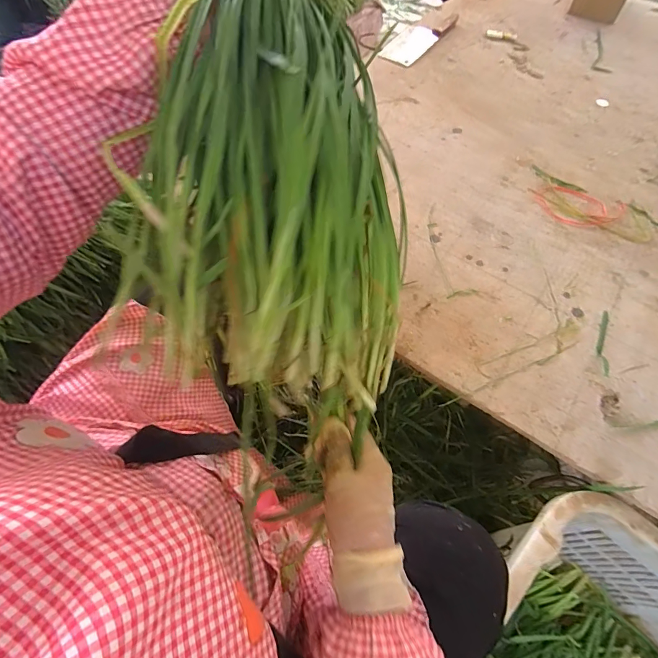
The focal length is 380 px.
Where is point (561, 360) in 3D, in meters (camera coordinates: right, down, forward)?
(0.319, 0.043, 0.518)

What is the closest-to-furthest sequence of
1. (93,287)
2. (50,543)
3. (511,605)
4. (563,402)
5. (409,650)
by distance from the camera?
(50,543), (409,650), (511,605), (563,402), (93,287)

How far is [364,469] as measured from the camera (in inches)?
11.72

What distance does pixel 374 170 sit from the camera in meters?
0.243

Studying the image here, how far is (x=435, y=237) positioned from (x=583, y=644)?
610 millimetres

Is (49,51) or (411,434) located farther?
(411,434)

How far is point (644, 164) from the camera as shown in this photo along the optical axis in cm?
73.6

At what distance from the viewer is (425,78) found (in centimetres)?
89.1

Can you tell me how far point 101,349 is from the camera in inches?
17.14

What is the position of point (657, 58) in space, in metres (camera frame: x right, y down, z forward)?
(0.827, -0.680, 0.952)

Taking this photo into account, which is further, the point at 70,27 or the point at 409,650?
the point at 409,650

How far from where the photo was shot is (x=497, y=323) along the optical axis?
54.7 centimetres

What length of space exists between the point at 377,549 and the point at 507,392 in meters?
0.307

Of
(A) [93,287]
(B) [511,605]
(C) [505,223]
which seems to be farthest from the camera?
(A) [93,287]

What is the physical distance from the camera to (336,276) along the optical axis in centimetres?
22.4

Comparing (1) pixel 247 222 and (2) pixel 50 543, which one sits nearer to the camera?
(2) pixel 50 543

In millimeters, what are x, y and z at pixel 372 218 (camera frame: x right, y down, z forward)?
(29, -74, 254)

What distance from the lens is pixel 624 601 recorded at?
21.04 inches

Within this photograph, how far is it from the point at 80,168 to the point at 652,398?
2.165ft

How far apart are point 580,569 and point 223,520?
1.873 ft

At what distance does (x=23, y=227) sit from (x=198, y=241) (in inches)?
4.84

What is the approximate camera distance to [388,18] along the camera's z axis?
1.857m

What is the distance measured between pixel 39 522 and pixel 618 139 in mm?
1067
